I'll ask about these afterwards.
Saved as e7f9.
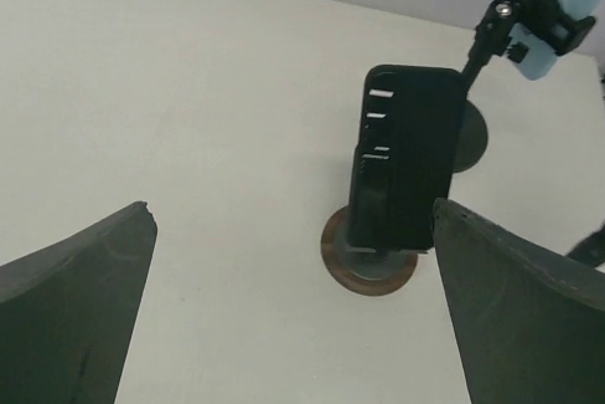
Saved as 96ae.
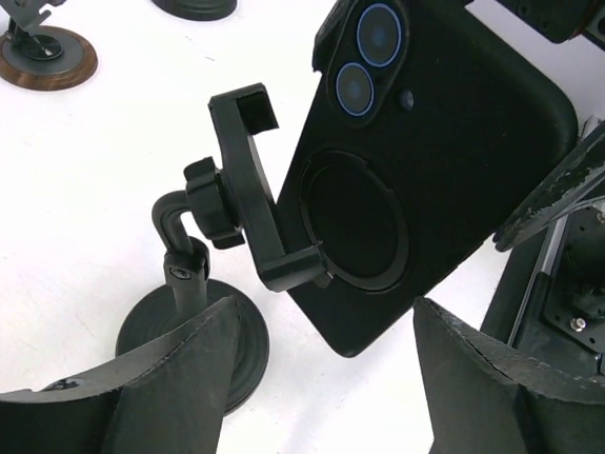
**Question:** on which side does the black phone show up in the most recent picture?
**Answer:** right

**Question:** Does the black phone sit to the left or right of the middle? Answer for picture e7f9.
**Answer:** right

